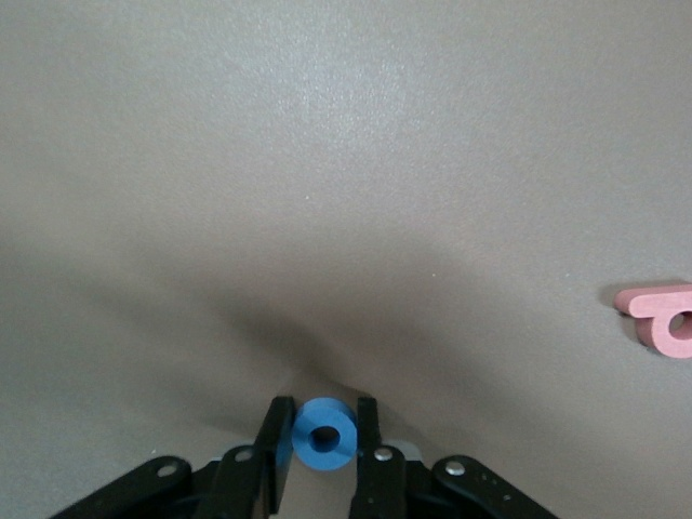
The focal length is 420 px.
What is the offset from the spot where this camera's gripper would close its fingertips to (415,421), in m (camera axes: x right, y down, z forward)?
(0.035, -0.004, -0.009)

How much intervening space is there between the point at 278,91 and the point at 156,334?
0.095 metres

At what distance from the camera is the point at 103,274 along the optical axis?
14.6cm

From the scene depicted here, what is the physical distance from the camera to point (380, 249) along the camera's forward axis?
0.477 ft

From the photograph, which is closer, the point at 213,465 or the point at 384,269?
the point at 213,465

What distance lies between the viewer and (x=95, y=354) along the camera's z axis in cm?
15.1

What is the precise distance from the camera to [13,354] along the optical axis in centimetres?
15.0

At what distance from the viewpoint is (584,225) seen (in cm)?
14.5

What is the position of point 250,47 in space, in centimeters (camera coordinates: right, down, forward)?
(-3.2, -7.0, 13.4)

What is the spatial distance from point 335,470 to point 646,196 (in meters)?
0.149

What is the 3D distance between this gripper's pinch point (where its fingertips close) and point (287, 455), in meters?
0.021

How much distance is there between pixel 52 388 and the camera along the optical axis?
0.152m

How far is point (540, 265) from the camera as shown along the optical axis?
0.481 feet

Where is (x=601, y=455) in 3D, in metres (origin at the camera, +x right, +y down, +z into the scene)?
(0.096, 0.073, 0.158)

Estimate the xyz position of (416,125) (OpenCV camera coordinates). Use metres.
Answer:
(0.022, -0.046, 0.139)

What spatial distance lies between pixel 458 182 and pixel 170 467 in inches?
4.78

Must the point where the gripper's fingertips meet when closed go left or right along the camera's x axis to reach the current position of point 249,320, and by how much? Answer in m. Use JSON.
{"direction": "left", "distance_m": 0.025}

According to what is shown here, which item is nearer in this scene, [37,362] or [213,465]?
[213,465]

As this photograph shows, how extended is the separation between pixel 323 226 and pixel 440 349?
61 mm

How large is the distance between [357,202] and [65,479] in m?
0.152

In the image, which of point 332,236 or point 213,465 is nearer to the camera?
point 213,465

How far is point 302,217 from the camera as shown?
0.143m

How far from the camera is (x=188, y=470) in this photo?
0.110 m

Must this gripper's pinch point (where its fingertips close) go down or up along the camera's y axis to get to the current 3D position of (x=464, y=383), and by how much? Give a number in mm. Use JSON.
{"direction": "up", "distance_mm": 19}

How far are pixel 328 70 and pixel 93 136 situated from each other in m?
0.081
